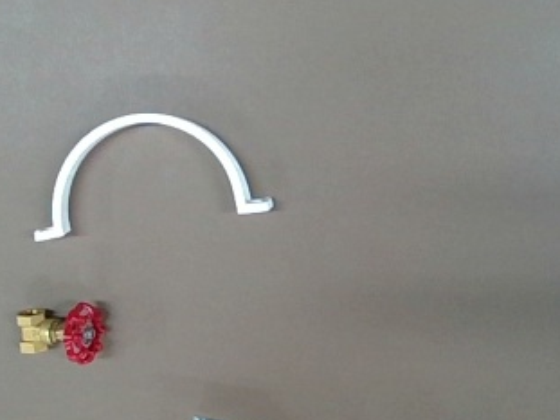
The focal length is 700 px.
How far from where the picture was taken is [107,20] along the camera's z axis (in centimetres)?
56.8

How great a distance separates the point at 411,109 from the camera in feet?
1.881

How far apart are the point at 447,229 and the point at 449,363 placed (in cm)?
11.6

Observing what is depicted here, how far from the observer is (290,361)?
60.6 cm

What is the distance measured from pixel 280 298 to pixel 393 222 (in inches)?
4.53

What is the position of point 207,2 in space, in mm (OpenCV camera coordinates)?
(-59, -166, 565)

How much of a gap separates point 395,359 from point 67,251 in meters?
0.299

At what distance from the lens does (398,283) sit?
594 mm

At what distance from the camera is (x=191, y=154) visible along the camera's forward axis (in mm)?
582

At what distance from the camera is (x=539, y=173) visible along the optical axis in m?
0.578

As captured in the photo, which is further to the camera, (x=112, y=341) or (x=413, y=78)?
(x=112, y=341)

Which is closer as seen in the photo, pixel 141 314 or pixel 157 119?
pixel 157 119

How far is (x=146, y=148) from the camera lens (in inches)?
22.95

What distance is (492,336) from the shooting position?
0.598m

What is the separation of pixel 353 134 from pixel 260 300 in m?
0.160

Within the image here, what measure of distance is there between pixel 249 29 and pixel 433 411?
36.0cm

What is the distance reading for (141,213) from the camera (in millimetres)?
591

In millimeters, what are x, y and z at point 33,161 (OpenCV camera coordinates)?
(-211, -41, 586)

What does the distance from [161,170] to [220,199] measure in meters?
0.055

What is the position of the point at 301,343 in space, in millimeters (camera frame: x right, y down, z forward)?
(18, 116, 603)

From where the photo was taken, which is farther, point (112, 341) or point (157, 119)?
point (112, 341)
